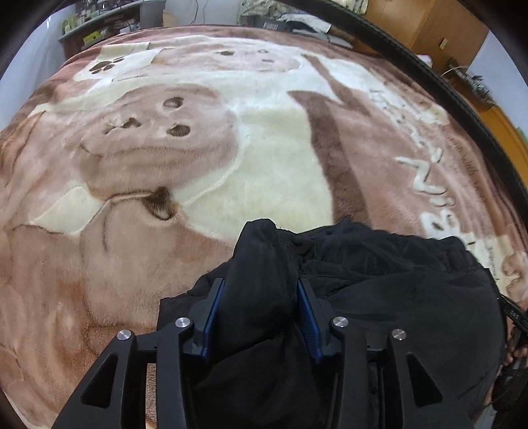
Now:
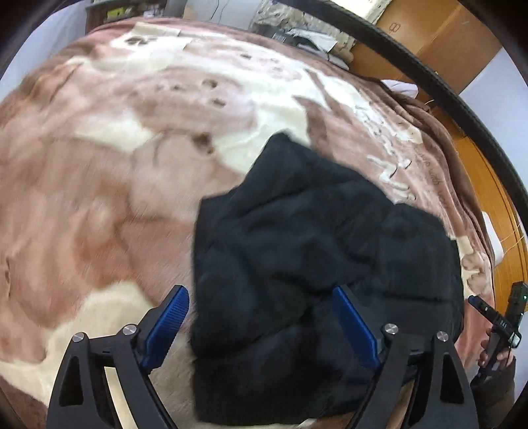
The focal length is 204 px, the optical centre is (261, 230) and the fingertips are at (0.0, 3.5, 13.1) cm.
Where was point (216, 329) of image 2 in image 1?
out of view
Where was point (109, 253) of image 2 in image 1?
[83, 360]
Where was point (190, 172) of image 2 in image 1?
[145, 255]
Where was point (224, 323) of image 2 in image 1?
out of view
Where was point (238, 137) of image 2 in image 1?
[209, 180]
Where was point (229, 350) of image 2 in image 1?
out of view
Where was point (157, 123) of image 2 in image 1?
[102, 186]
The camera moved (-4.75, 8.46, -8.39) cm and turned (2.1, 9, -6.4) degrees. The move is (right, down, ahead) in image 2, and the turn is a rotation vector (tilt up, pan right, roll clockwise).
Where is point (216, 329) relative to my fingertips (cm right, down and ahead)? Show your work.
Same point in image 1: out of view, so can't triangulate
Depth by eye: about 15.4 cm
Right of the camera: about -3.8 cm
Down from the camera: about 8.4 cm
From the fingertips = (right, down, depth) - fingertips = (-3.8, 8.4, 15.4) - (0.0, 3.5, 13.1) = (-3.8, 4.9, 2.3) cm
Between the fingers? no
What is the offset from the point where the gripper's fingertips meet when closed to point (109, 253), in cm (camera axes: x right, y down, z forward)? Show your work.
Same point in image 1: (83, 360)
Lens distortion: too large to triangulate
Depth by eye: about 14.9 cm
Right of the camera: about -14.1 cm
Down from the camera: about 2.1 cm
From the fingertips = (right, down, depth) - fingertips = (-14.1, 2.1, 14.9) - (0.0, 3.5, 13.1) = (-14.1, -1.4, 1.8) cm
Between the fingers? no
